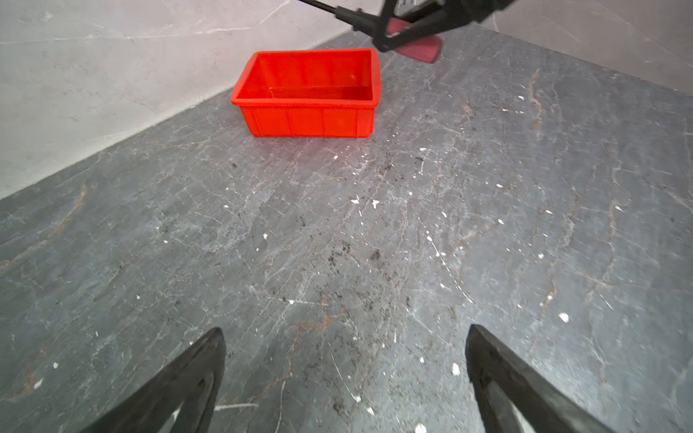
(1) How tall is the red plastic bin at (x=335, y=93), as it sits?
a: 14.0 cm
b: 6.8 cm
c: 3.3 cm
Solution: b: 6.8 cm
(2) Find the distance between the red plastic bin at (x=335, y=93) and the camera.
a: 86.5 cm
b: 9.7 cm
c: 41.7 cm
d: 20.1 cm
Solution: c: 41.7 cm
